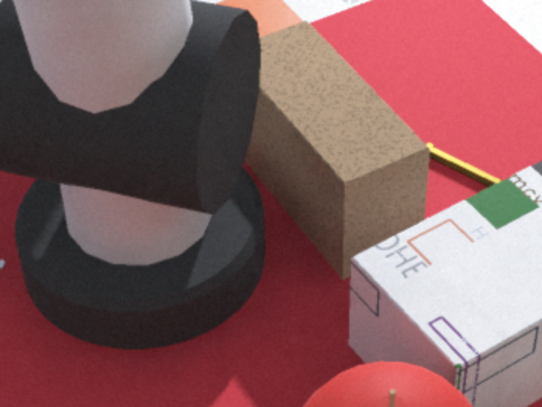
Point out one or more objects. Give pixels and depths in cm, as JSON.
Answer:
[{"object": "box", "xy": [333, 148], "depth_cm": 68.3}]

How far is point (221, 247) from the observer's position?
0.683 m

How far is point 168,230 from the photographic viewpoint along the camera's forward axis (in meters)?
0.667

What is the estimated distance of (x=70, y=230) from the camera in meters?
0.688

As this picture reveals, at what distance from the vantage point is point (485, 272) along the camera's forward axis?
0.632m

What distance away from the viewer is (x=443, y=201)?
75.0 cm

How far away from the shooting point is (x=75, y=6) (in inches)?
21.77

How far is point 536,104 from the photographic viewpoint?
2.630ft

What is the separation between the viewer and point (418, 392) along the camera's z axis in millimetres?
570
